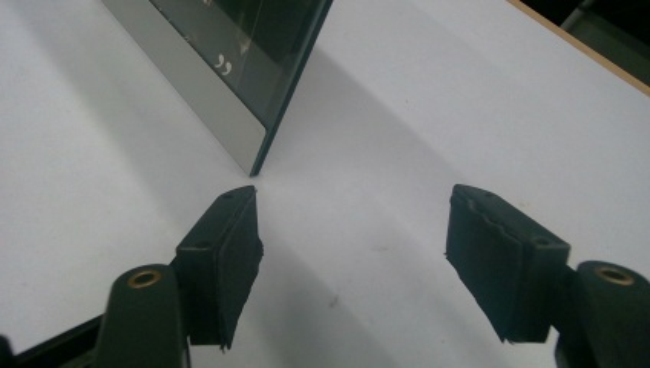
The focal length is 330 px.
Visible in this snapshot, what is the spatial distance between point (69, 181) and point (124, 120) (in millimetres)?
37

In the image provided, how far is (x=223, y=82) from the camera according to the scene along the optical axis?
0.470 ft

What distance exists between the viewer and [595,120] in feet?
0.885

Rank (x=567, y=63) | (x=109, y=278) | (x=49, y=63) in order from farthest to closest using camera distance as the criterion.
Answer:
(x=567, y=63) > (x=49, y=63) > (x=109, y=278)

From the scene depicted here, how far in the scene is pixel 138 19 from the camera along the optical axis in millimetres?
175

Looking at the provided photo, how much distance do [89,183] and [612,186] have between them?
30.5 cm

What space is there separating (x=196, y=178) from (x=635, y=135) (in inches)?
13.36

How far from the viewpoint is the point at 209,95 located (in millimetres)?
153

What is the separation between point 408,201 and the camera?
0.561 ft

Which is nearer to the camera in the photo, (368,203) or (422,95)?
(368,203)

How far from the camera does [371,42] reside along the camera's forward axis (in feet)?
0.806

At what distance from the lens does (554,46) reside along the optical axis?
32.9 cm

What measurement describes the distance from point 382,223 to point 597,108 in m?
0.253

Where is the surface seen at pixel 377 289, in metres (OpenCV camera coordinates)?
(0.022, 0.044, 0.139)

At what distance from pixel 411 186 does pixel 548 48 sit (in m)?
0.263

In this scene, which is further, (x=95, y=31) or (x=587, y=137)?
(x=587, y=137)

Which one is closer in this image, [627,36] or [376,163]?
[376,163]

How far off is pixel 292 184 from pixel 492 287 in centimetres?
10.1

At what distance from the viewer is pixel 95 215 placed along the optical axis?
0.415ft

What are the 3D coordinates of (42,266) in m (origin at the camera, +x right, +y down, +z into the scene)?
(-0.096, 0.028, 0.113)

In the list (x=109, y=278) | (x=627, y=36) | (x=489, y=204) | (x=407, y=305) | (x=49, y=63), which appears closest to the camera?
(x=489, y=204)

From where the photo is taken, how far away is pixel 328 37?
234mm

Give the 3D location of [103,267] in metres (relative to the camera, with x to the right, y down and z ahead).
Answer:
(-0.078, 0.030, 0.117)
